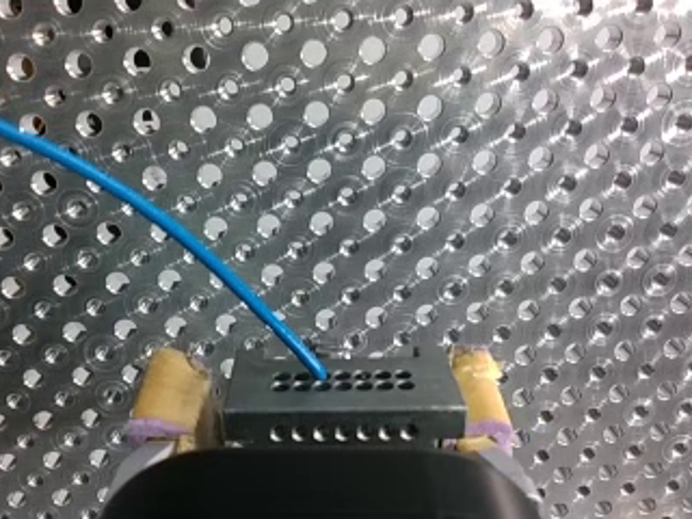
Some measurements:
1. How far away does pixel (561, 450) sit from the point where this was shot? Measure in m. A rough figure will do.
Its depth is about 0.30 metres.
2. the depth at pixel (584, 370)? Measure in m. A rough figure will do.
Close to 0.29 metres.
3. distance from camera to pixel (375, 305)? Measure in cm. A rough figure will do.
Close to 27 centimetres.
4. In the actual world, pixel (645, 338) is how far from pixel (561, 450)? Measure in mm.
About 63 millimetres.
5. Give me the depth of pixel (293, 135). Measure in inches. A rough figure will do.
Roughly 10 inches from the viewpoint.
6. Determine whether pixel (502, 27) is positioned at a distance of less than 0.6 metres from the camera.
yes
